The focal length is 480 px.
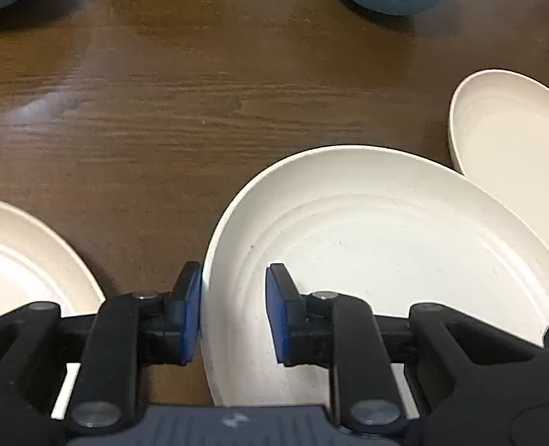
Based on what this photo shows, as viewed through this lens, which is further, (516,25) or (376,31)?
(516,25)

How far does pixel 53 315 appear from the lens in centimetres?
9.2

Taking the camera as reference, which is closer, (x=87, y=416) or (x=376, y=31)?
(x=87, y=416)

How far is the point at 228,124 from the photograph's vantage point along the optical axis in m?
0.318

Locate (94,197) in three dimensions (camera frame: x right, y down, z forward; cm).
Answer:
(-10.8, -1.4, 27.3)

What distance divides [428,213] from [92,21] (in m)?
0.291

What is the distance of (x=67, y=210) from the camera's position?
265 millimetres

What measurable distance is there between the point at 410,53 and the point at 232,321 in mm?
333

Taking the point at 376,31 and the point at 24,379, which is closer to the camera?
the point at 24,379

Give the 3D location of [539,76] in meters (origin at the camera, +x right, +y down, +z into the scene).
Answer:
(0.286, -0.145, 0.439)

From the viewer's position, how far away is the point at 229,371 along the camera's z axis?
147 mm

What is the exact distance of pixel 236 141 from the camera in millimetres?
313

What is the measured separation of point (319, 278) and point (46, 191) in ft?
0.592

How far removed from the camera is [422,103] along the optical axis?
1.221ft

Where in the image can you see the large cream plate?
(373, 242)

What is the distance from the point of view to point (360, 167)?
0.662 ft

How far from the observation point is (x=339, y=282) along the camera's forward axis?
182mm

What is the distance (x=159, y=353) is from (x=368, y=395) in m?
0.051
